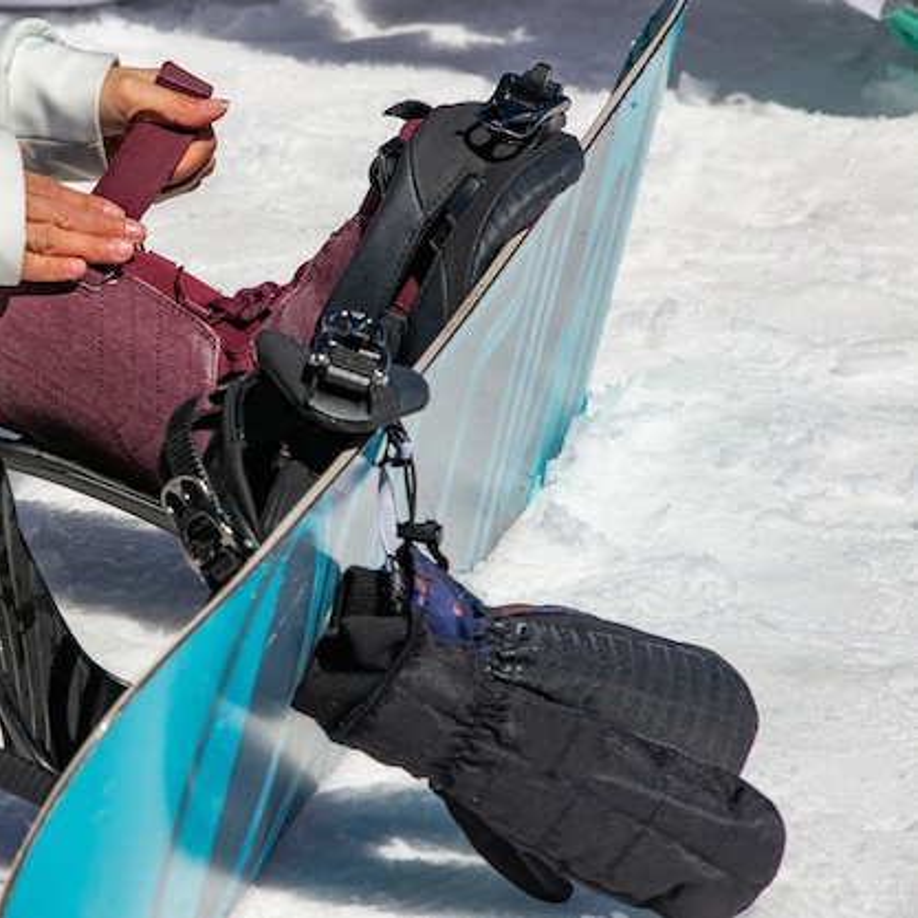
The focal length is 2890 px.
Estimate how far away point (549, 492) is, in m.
2.32
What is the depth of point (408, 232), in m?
2.08
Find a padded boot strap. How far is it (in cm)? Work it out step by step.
Pixel: (447, 183)
Endpoints: (326, 313), (547, 67)
Span in pixels = √((547 - 326)² + (313 - 67)²) = 331 px
Actual span ≈ 23.9 cm
Depth = focal length · actual span / span in pixels = 2890 · 23.9 / 331 = 208.7 cm
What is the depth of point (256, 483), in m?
1.82
